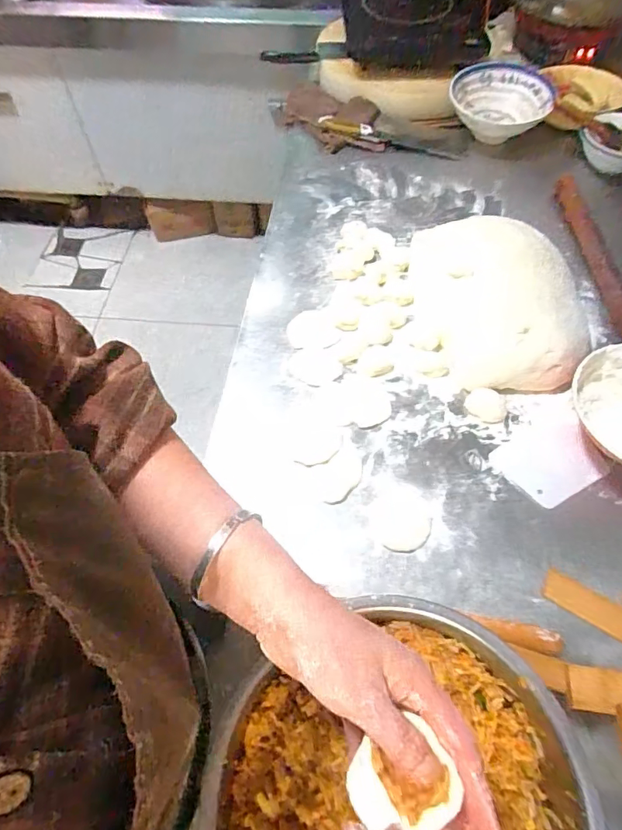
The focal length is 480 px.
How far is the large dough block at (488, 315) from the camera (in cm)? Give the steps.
Edge pixels: (413, 306), (583, 306)
Actual size ≈ 24.9 cm
Apparent size = 583 − 413 = 170 px
Distance = focal length × actual size ÷ apparent size = 480 × 24.9 ÷ 170 = 70.3 cm
